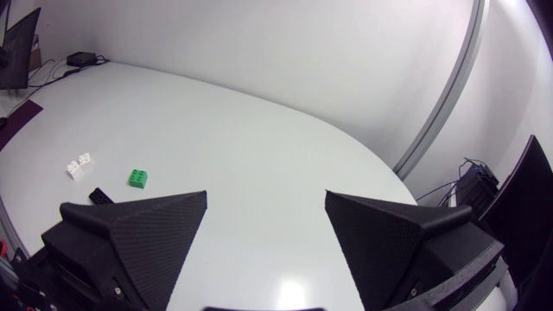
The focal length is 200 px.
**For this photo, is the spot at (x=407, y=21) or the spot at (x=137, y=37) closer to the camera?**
The spot at (x=407, y=21).

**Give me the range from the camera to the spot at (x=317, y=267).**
0.304 m.

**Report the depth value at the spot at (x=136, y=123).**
0.467 m.

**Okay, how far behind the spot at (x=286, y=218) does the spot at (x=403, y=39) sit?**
0.184 m.

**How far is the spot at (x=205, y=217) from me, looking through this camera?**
0.330 m.

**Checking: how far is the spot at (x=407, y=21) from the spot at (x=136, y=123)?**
1.021 m.

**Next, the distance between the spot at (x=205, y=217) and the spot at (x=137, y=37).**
0.917 m.

